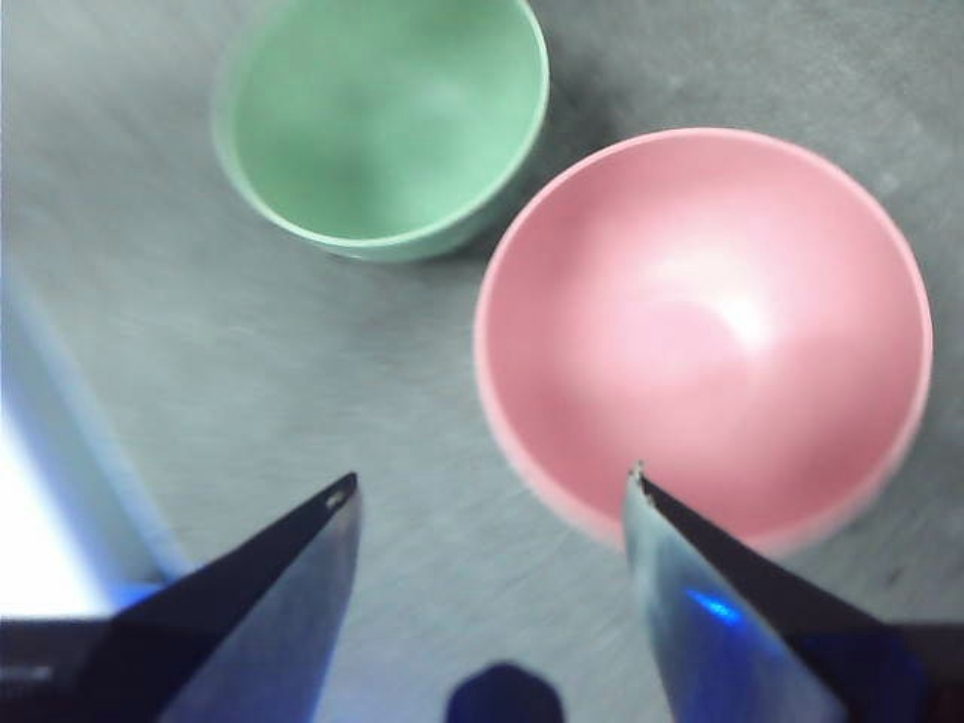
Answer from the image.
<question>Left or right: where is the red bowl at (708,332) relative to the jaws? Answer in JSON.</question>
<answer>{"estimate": "right"}</answer>
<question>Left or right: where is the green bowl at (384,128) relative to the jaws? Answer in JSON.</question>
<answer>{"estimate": "left"}</answer>
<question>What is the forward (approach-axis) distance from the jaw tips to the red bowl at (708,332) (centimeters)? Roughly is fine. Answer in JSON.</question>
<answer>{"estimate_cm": 18}</answer>
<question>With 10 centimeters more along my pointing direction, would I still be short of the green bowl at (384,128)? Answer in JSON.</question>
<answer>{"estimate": true}</answer>
